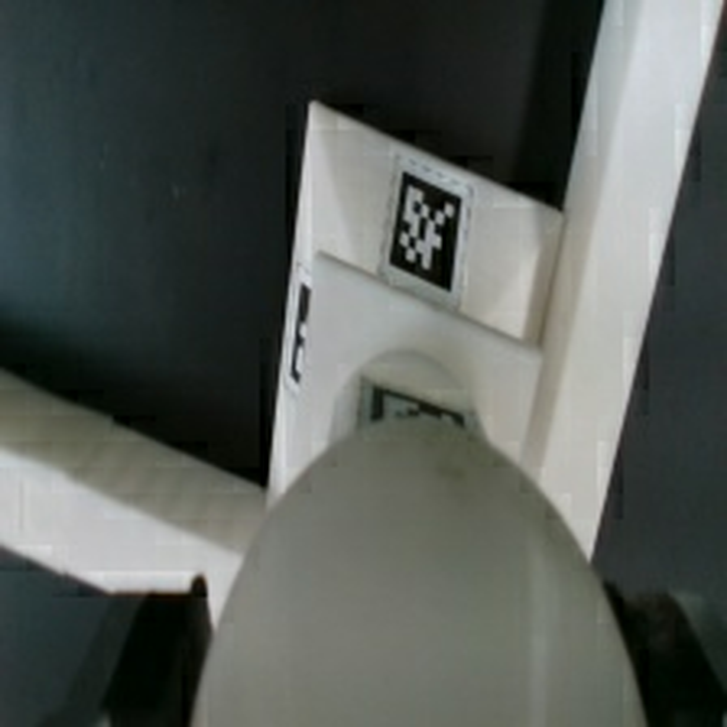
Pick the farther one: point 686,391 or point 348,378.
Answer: point 686,391
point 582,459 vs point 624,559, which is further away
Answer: point 624,559
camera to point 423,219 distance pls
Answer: 16.4 cm
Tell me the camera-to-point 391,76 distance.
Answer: 17.3 cm
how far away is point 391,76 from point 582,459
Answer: 9.3 cm
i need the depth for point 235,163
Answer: 18.2 cm
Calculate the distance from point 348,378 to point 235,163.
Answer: 8.2 cm
